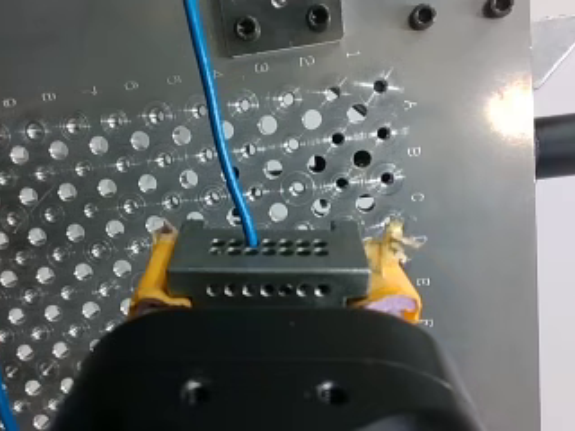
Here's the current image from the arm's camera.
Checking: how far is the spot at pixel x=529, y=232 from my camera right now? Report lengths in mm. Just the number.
249
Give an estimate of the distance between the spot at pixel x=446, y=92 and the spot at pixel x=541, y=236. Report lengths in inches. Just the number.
3.9
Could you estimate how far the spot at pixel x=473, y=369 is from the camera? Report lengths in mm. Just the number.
262
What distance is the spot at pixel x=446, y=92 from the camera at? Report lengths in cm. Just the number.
24.0
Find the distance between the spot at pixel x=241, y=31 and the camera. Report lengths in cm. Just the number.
23.6
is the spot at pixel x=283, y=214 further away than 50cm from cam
nope
